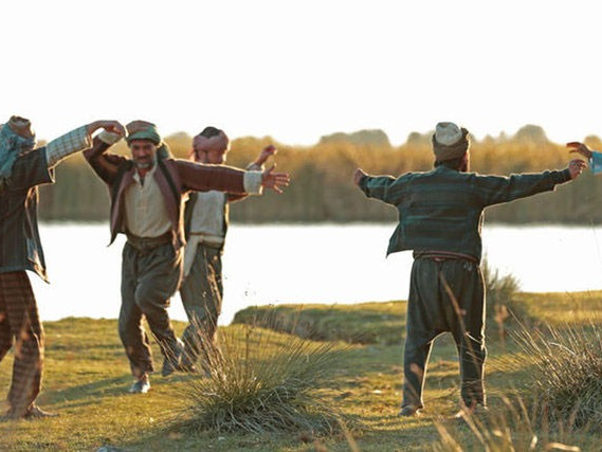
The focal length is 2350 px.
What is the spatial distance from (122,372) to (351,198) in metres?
34.9

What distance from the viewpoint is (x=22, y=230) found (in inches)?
649

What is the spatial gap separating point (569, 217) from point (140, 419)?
3629cm

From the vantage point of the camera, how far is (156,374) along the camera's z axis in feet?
71.6

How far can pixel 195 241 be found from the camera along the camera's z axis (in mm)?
21365

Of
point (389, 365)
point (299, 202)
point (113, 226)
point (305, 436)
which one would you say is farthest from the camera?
point (299, 202)

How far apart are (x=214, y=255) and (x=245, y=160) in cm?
3714

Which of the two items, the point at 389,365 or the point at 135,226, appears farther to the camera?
the point at 389,365

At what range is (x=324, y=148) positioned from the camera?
63.3 metres

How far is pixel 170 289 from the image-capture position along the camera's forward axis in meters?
19.0

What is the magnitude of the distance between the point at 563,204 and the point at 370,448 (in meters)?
40.4

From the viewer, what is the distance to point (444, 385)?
21.2 metres

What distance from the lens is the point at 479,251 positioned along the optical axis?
16241 millimetres

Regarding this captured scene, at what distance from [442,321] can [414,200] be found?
0.86 metres

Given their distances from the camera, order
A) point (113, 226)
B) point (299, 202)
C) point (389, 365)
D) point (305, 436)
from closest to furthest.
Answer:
point (305, 436) < point (113, 226) < point (389, 365) < point (299, 202)

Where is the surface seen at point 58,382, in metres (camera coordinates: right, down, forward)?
(-2.15, 1.39, 20.90)

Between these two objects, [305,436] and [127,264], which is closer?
[305,436]

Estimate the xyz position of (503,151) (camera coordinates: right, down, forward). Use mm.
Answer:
(5369, -1968, 62488)

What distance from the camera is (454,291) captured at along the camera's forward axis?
16.1 m

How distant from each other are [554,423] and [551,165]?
153ft

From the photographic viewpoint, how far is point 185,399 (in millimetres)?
16510

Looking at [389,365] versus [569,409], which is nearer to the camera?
[569,409]

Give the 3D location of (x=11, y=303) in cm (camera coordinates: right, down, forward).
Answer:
(-203, 54, 1649)
